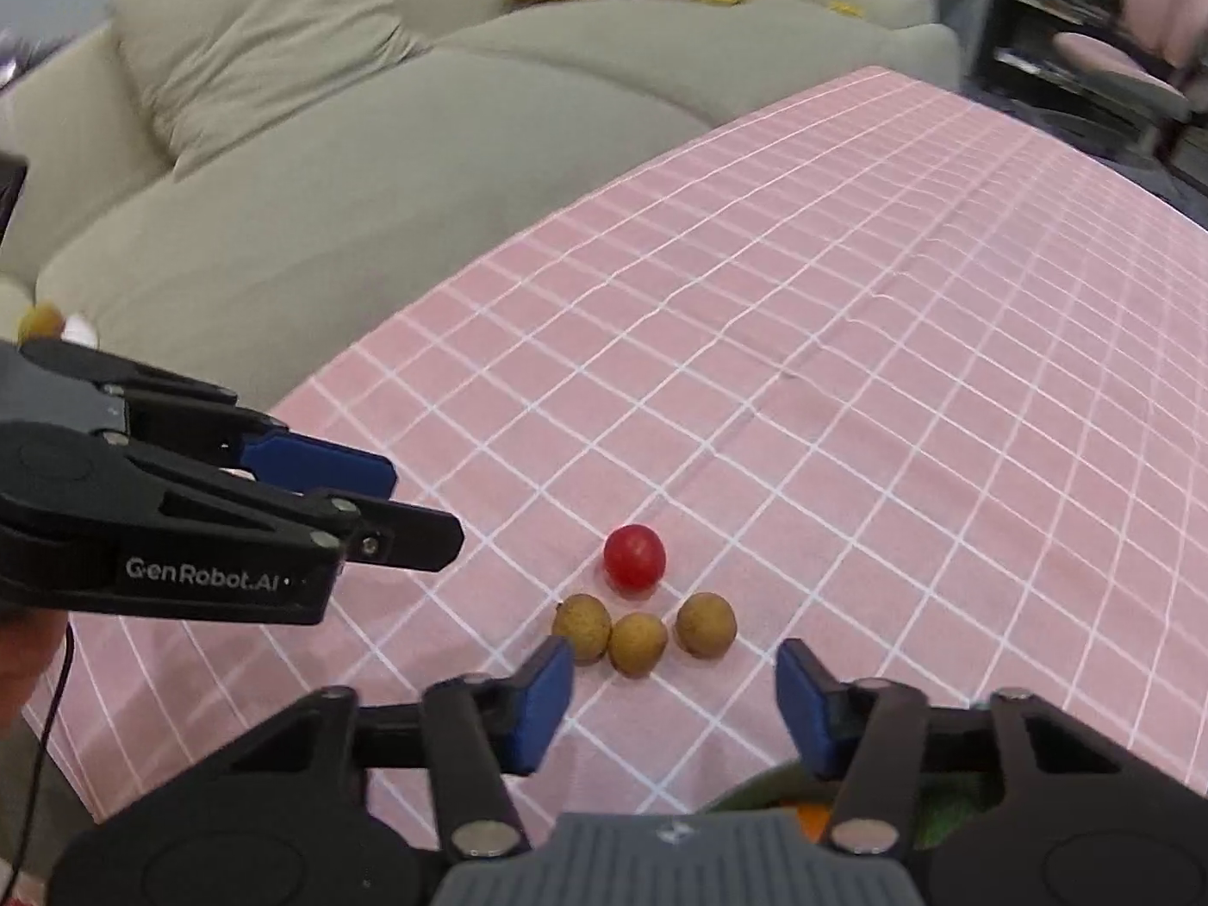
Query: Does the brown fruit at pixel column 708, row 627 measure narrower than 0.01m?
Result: no
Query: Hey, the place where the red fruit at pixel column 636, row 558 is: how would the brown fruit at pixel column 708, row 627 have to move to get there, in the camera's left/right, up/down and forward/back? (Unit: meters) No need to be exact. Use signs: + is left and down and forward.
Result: [0.03, -0.03, 0.02]
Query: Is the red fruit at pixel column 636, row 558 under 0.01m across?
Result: no
